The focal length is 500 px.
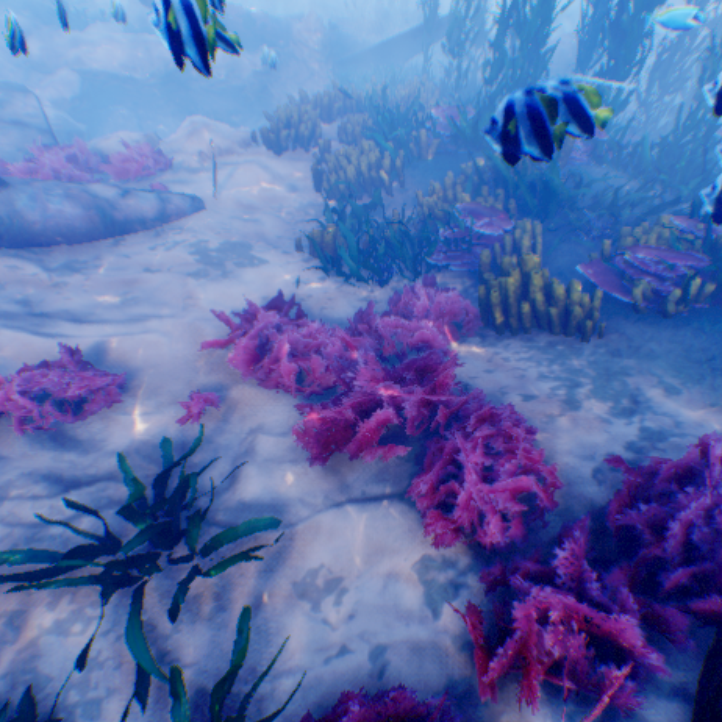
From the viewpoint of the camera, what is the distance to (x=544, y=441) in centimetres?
433

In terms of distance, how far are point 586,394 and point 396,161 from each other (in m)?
6.95

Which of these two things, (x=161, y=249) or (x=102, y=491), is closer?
(x=102, y=491)

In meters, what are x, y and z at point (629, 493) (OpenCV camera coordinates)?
(1.95, 0.97, 3.45)

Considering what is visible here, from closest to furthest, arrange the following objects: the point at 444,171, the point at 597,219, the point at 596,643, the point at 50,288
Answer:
the point at 596,643, the point at 50,288, the point at 597,219, the point at 444,171

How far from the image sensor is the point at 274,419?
5.23 metres

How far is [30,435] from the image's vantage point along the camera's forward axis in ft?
16.8

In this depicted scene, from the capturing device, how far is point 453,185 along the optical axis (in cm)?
974

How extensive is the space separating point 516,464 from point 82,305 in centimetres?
616

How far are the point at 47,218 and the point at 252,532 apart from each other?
6835 mm

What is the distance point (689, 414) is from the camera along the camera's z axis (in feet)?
14.7

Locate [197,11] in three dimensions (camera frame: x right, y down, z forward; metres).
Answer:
(-0.99, -2.13, 3.39)

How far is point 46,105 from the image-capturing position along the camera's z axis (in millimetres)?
18987

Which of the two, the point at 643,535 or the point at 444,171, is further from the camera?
the point at 444,171

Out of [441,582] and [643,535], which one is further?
[441,582]

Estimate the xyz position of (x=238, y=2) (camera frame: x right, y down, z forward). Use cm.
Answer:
(-703, -2073, 3200)

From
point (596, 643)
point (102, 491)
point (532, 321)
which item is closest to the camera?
point (596, 643)

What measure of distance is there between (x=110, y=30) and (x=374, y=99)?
52.3 feet

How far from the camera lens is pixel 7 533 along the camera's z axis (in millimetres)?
4159

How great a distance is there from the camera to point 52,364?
579cm

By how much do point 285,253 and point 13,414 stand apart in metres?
4.82

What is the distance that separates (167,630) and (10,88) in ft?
46.0

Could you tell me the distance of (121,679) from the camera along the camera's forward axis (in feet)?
10.7
